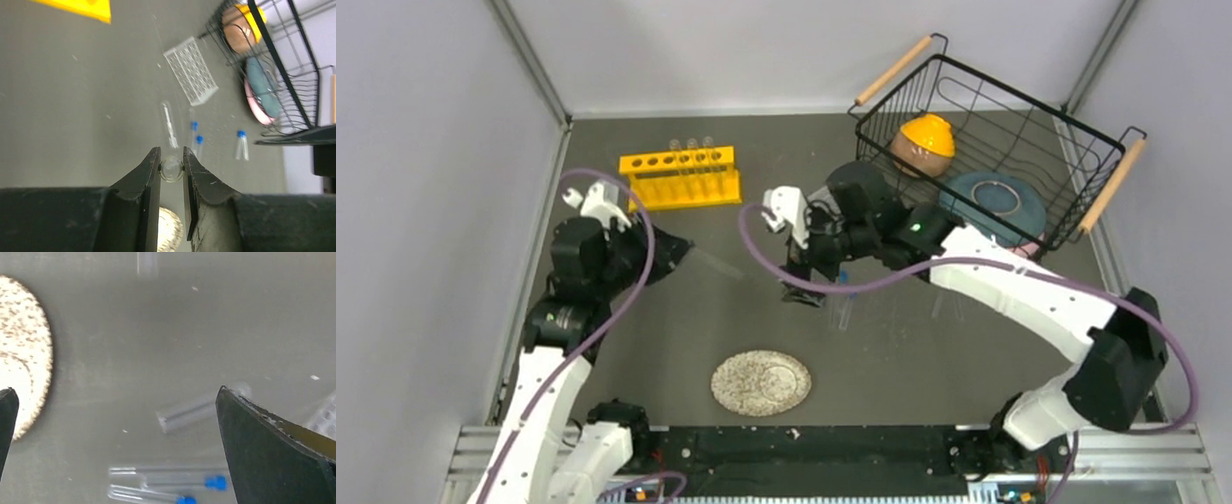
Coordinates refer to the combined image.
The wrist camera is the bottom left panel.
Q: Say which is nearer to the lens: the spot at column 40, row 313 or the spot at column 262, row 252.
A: spot at column 40, row 313
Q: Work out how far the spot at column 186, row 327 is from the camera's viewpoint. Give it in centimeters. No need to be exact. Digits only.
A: 36
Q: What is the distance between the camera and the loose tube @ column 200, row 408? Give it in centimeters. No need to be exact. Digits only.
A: 36
